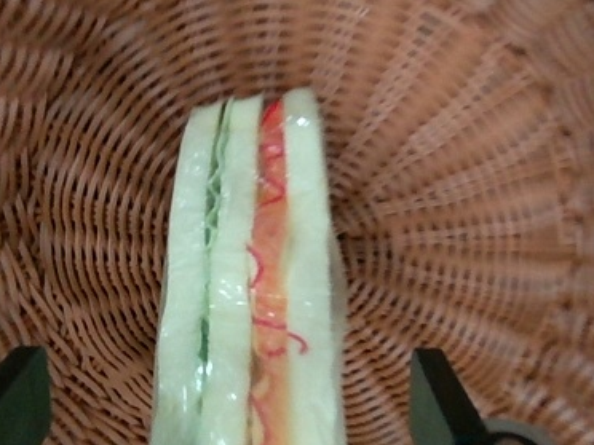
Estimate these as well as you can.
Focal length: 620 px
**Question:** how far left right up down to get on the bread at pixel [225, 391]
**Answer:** 0.3 centimetres to the left / 1.1 centimetres down

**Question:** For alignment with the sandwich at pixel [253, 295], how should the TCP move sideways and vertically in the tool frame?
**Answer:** 0.4 centimetres to the right / 1.1 centimetres up

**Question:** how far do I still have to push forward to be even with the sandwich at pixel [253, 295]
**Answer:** 1.6 centimetres

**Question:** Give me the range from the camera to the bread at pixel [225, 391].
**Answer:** 16.8 centimetres

